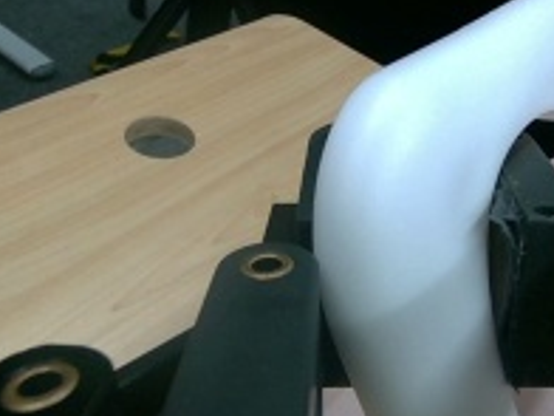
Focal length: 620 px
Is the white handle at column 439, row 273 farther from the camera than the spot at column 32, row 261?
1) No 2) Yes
1

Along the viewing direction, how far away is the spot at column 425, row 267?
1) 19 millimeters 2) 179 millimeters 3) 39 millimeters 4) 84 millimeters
4

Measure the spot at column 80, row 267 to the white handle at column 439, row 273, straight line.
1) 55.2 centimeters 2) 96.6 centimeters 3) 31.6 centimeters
3

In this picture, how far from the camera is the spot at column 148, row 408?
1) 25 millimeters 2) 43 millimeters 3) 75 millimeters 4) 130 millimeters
3

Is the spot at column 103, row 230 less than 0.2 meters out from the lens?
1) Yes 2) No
2

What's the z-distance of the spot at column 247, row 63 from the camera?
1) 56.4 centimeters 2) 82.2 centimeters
1

